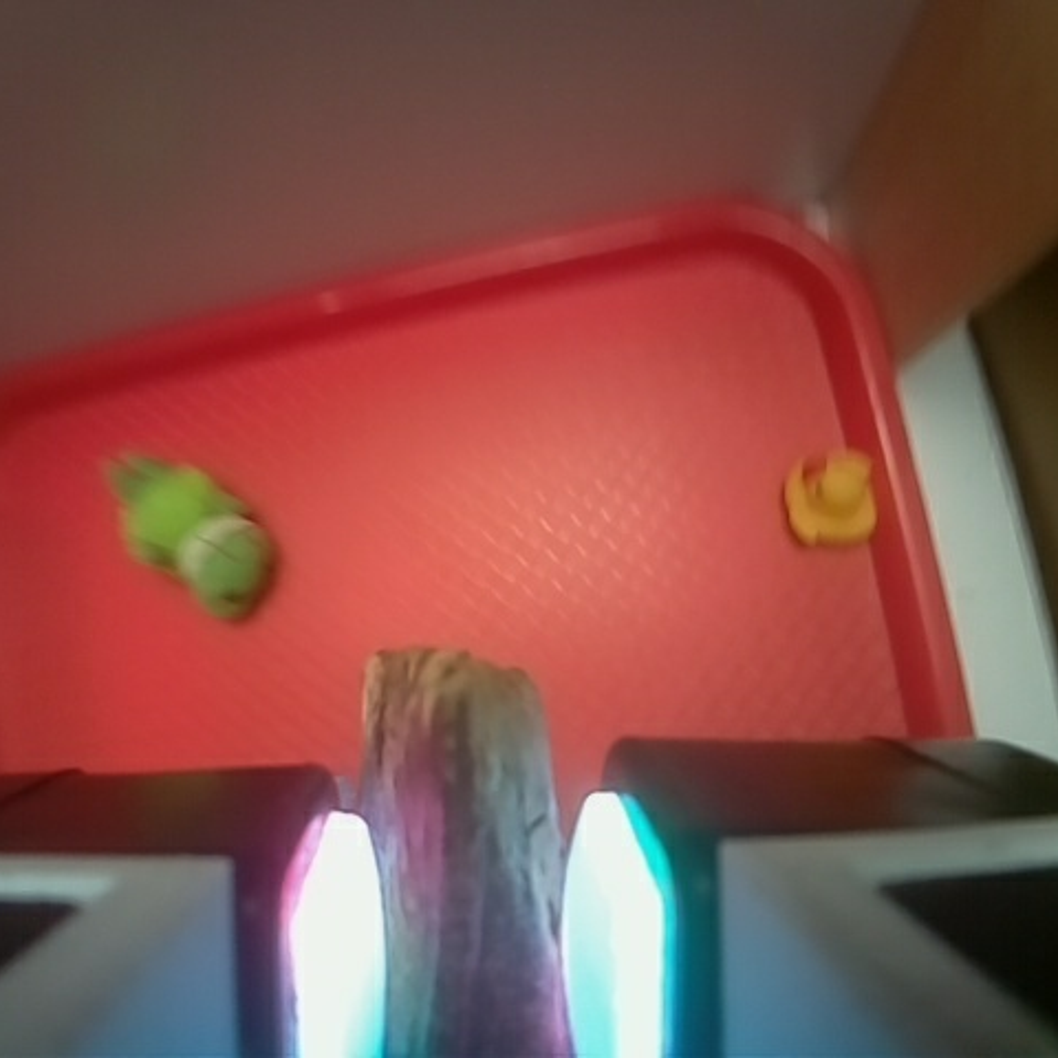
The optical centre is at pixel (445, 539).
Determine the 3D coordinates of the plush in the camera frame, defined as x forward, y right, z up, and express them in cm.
26.8, -9.3, 0.2
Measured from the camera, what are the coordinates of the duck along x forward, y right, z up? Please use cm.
24.1, 13.0, 1.4
